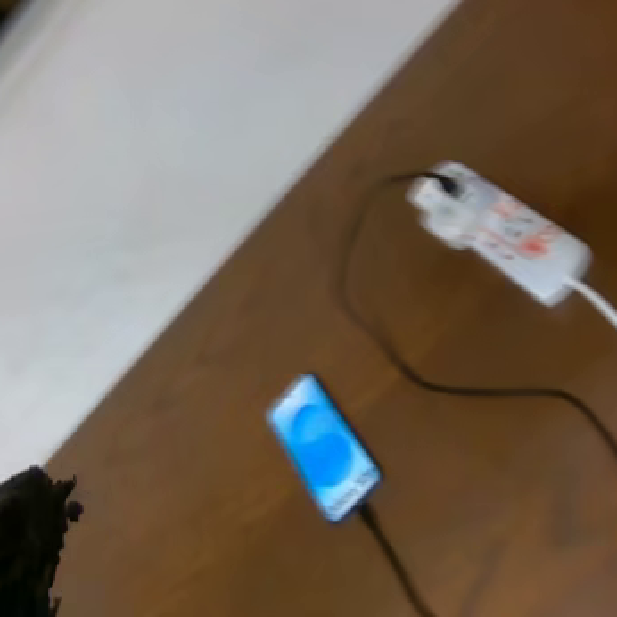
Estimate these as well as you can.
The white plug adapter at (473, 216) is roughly 7 cm across.
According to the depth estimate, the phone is 60 cm from the camera.
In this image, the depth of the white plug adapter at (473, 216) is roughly 57 cm.
